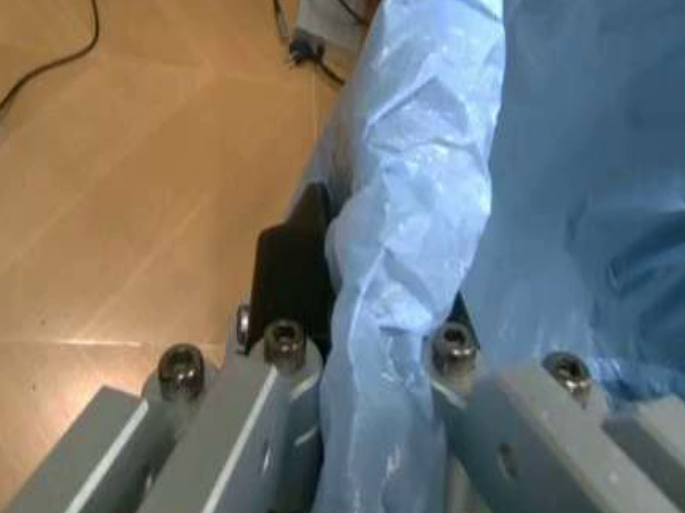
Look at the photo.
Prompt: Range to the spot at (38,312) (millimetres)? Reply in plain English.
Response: The spot at (38,312) sits 767 millimetres from the camera.

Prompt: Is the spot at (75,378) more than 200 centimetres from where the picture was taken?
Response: no

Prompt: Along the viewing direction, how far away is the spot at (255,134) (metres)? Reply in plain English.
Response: Looking through the camera, the spot at (255,134) is about 0.961 metres away.

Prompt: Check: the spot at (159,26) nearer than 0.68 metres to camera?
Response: no

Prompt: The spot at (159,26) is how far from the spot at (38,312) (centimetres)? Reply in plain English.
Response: In the real scene, the spot at (38,312) and the spot at (159,26) are separated by 45.6 centimetres, point to point.

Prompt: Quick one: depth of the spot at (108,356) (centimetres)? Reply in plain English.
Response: From the lens, the spot at (108,356) is about 78.5 centimetres away.

